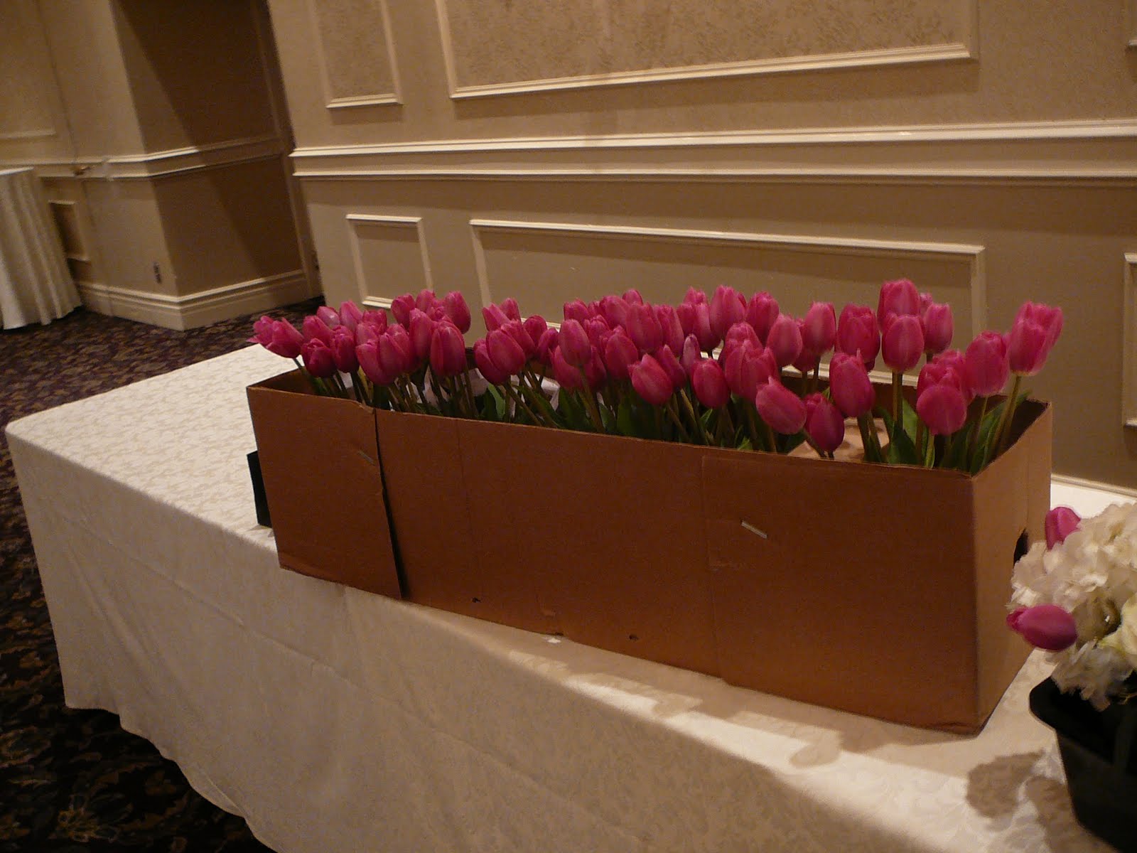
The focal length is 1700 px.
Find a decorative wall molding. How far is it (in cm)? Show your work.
Position in the image: (756, 242)
Opposite edges: (470, 224), (983, 270)
Size in the image = sqrt((983 - 470)^2 + (270 - 224)^2) = 515 px
Actual size ≈ 124.4 cm
Distance = focal length * actual size / size in the image = 1700 * 124.4 / 515 = 410.6 cm
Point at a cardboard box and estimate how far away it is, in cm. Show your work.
Position in the image: (728, 554)
Opposite edges: (267, 480), (1006, 594)
Size in the image = sqrt((1006 - 267)^2 + (594 - 480)^2) = 748 px
Actual size ≈ 68.5 cm
Distance = focal length * actual size / size in the image = 1700 * 68.5 / 748 = 155.7 cm
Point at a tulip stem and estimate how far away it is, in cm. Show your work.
Position in the image: (1008, 416)
Opposite edges: (993, 458), (1019, 373)
Size in the image = sqrt((1019 - 993)^2 + (458 - 373)^2) = 89 px
Actual size ≈ 7.8 cm
Distance = focal length * actual size / size in the image = 1700 * 7.8 / 89 = 149.0 cm
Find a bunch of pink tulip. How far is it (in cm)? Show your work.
Position in the image: (691, 369)
Opposite edges: (259, 335), (1037, 369)
Size in the image = sqrt((1037 - 259)^2 + (369 - 335)^2) = 779 px
Actual size ≈ 76.2 cm
Distance = focal length * actual size / size in the image = 1700 * 76.2 / 779 = 166.3 cm
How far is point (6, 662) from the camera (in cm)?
382.2
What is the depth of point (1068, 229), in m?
3.527
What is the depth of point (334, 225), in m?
6.347
